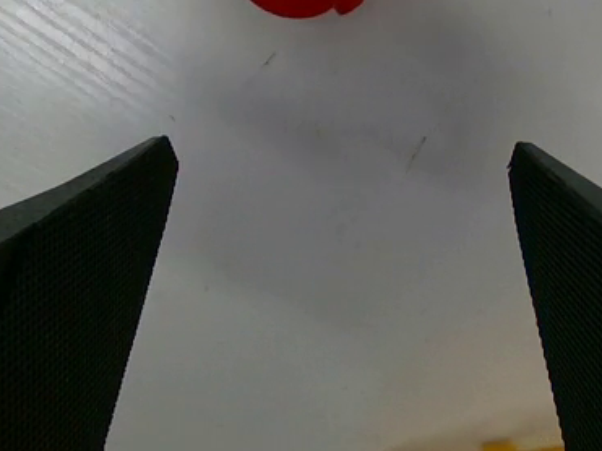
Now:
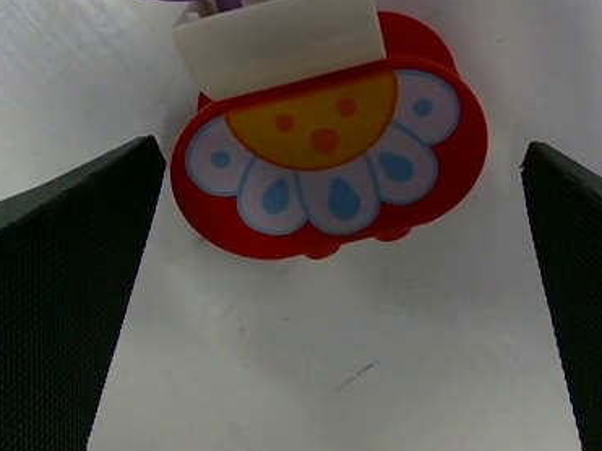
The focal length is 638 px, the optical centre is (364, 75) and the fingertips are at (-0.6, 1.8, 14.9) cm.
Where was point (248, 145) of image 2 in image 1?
out of view
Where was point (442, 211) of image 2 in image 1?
out of view
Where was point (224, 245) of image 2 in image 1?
[281, 13]
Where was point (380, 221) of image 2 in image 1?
out of view
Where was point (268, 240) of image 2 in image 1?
out of view
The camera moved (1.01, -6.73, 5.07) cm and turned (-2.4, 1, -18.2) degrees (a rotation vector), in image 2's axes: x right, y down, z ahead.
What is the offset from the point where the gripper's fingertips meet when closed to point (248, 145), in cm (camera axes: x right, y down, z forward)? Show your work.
Same point in image 1: out of view, so can't triangulate
Estimated depth ≈ 12.3 cm
Right of the camera = (x - centre x) * depth / focal length = (248 - 364) * 12.3 / 638 = -2.2 cm
Down from the camera = (y - centre y) * depth / focal length = (145 - 75) * 12.3 / 638 = 1.3 cm
From the fingertips = (right, down, depth) - fingertips = (-2.2, 1.3, 12.3) - (-0.6, 1.8, 14.9) = (-1.6, -0.5, -2.6) cm
Between the fingers? no
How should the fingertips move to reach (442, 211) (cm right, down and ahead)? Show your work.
Same point in image 1: out of view, so can't triangulate
Estimated depth ≈ 13.1 cm
Right of the camera = (x - centre x) * depth / focal length = (442 - 364) * 13.1 / 638 = 1.6 cm
Down from the camera = (y - centre y) * depth / focal length = (211 - 75) * 13.1 / 638 = 2.8 cm
From the fingertips = (right, down, depth) - fingertips = (1.6, 2.8, 13.1) - (-0.6, 1.8, 14.9) = (2.2, 1.0, -1.8) cm
Between the fingers? maybe
